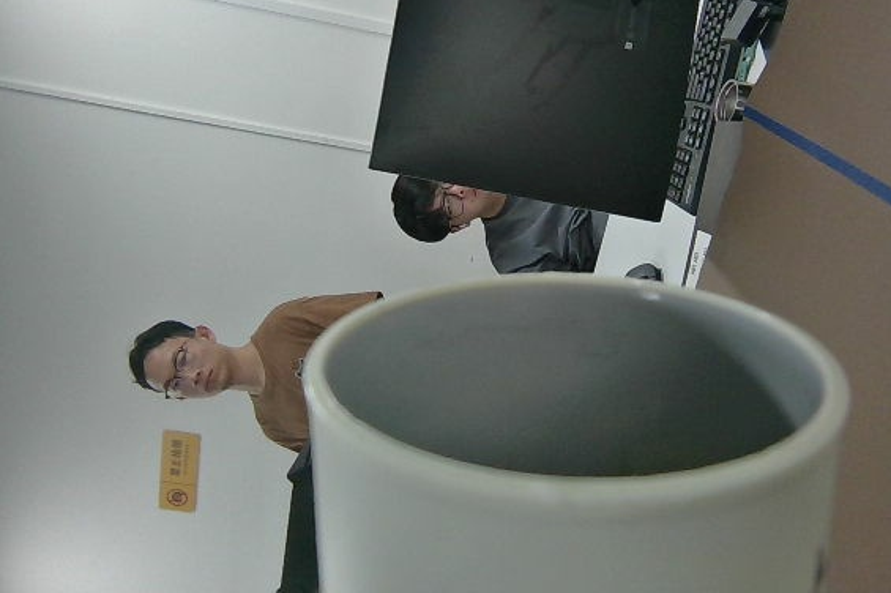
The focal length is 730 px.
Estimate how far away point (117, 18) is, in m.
2.44
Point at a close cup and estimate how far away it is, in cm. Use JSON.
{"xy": [571, 466], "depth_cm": 15.7}
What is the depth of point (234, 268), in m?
2.75
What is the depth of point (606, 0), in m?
0.77
